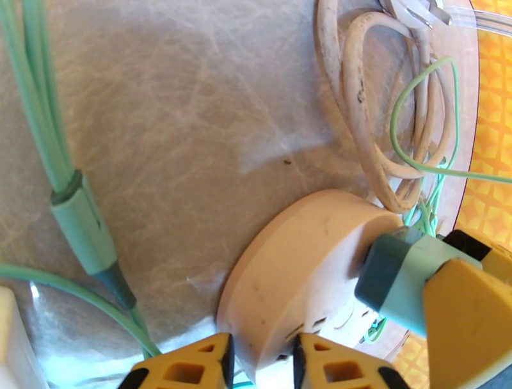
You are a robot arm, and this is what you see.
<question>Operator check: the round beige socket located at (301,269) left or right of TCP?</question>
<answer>right</answer>
